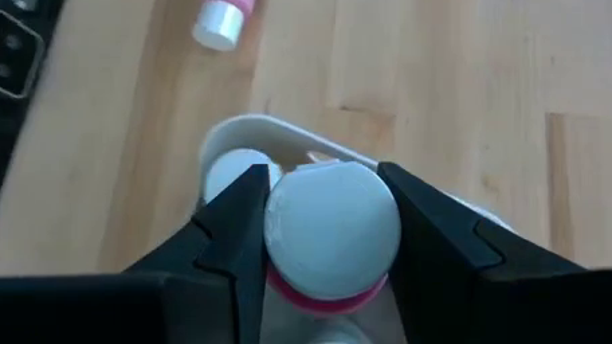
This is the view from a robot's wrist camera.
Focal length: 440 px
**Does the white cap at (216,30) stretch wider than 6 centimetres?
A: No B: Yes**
A: No

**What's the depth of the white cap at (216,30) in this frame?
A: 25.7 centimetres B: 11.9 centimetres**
A: 25.7 centimetres

